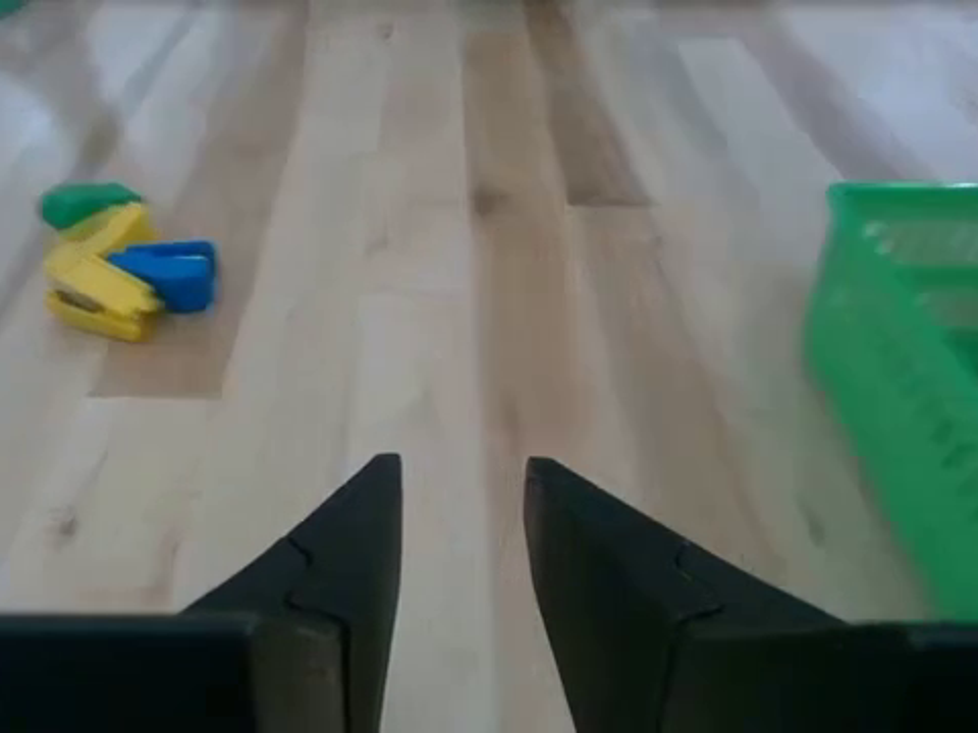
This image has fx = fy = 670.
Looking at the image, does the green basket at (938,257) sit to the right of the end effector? Yes.
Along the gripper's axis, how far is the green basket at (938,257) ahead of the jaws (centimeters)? 11.8
